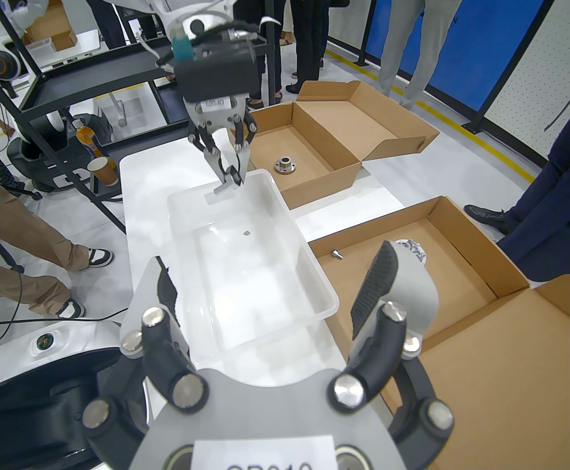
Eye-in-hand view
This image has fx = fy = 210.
Prompt: Depth estimate for the shaft seen at (221, 188), please. In cm, please.
Response: about 31.9 centimetres

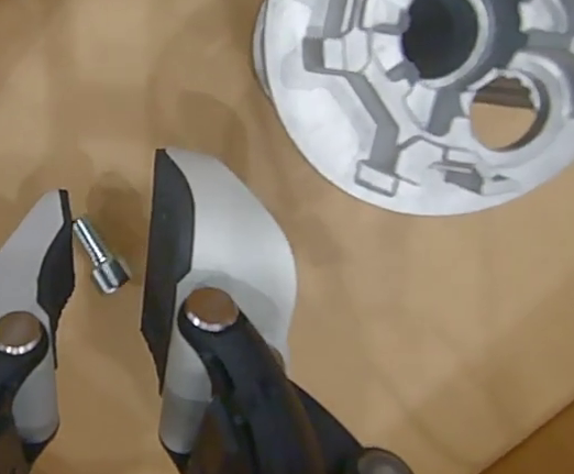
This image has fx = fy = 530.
Prompt: Depth estimate for the round cast metal disc seen at (453, 14), please. In cm, please.
Response: about 9.0 centimetres

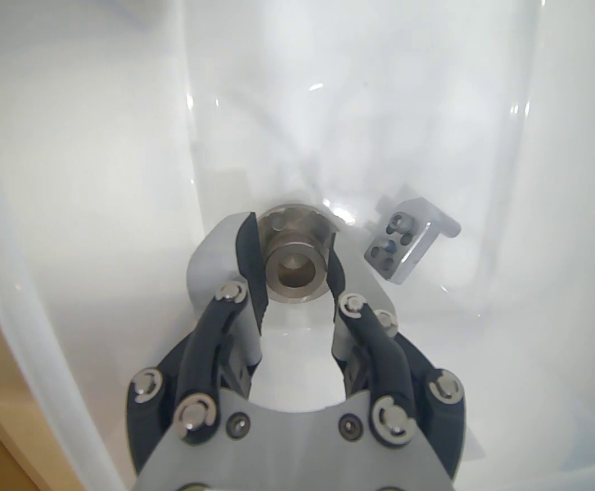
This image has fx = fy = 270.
Prompt: Depth estimate for the round metal bushing seen at (293, 268), please. In cm, please.
Response: about 13.9 centimetres

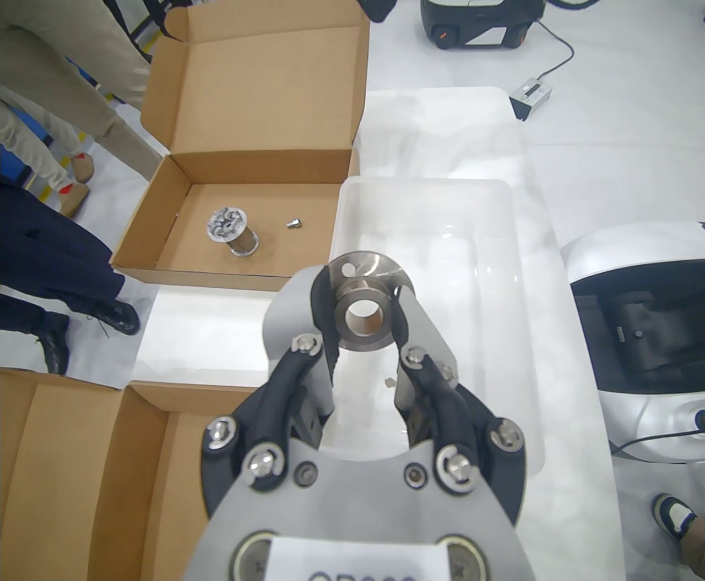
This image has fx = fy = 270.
Prompt: Depth estimate for the flanged bushing seen at (361, 344), please. In cm, please.
Response: about 13.8 centimetres

